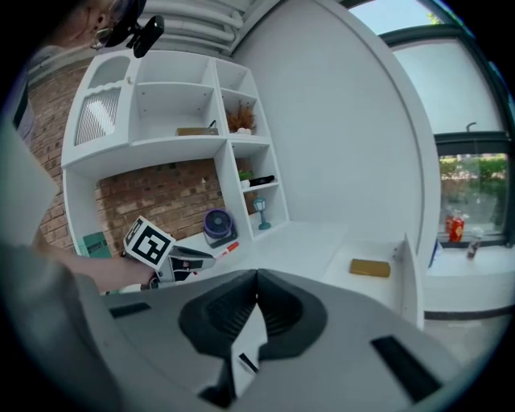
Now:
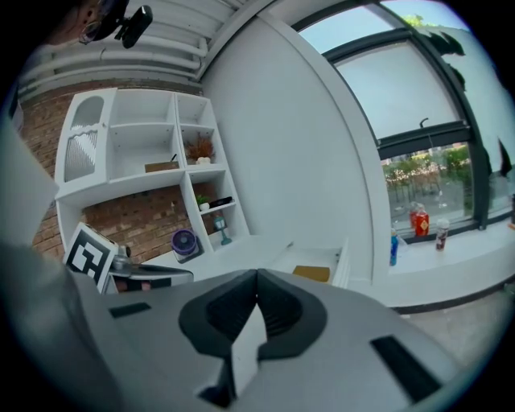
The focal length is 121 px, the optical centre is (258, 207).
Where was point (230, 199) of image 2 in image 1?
[272, 178]
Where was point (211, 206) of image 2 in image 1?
[251, 184]
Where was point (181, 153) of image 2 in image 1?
[222, 118]
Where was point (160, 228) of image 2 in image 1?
[188, 206]
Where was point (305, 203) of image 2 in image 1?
[359, 191]
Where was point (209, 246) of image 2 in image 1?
[249, 229]
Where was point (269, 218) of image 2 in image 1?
[314, 204]
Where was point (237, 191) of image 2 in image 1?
[280, 170]
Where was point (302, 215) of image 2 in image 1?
[355, 203]
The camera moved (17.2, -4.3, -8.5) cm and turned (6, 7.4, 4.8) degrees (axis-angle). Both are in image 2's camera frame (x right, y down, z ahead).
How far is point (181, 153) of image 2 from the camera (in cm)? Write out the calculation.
In image 1: (222, 118)
Lens distortion: too large to triangulate
Depth ~ 59.1 cm
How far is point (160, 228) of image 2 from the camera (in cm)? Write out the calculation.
In image 1: (188, 206)
Lens distortion: too large to triangulate
Depth ~ 69.5 cm
